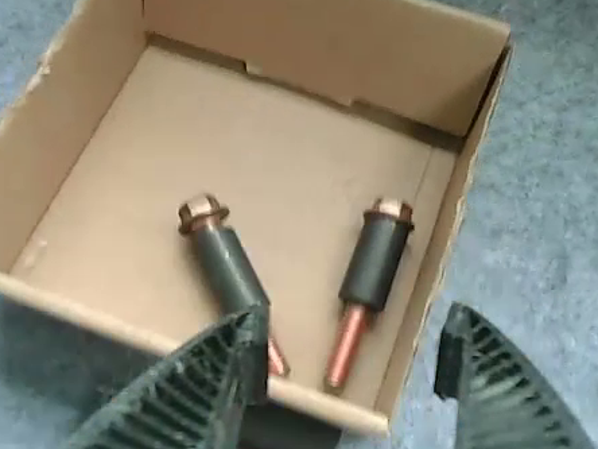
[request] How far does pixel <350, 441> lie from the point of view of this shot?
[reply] The camera is 217 millimetres from pixel <350, 441>.
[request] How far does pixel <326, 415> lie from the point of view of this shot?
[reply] The camera is 173 millimetres from pixel <326, 415>.
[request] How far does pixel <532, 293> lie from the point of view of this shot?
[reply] The camera is 235 millimetres from pixel <532, 293>.
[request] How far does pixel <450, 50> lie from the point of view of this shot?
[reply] The camera is 225 millimetres from pixel <450, 50>.
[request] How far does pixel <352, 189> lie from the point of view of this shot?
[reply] The camera is 249 millimetres from pixel <352, 189>.
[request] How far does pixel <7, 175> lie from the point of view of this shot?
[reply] The camera is 214 millimetres from pixel <7, 175>.
